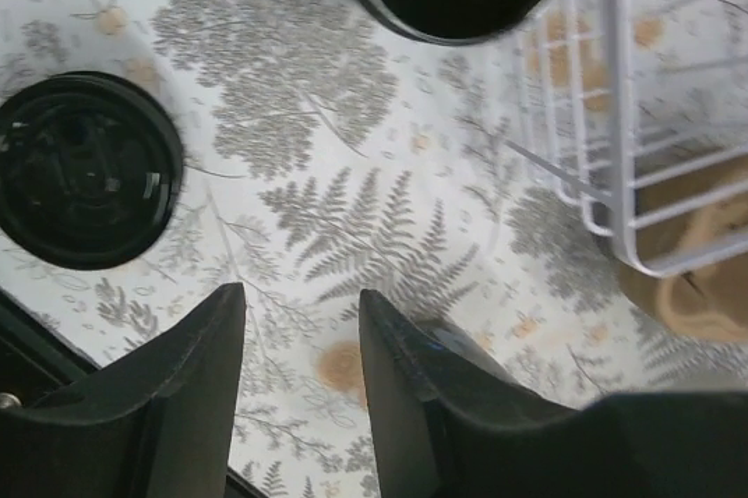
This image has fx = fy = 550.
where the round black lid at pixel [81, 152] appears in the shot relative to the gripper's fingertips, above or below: Above.
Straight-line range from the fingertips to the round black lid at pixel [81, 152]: 0.167 m.
